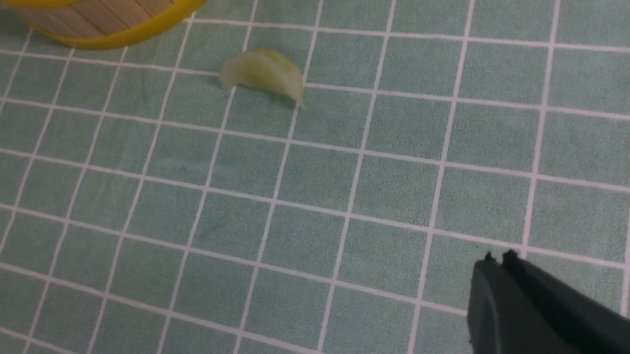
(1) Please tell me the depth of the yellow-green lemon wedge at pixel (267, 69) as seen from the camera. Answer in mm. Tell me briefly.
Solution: Estimated at 278 mm.
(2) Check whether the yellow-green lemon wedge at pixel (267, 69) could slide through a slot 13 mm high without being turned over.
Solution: no
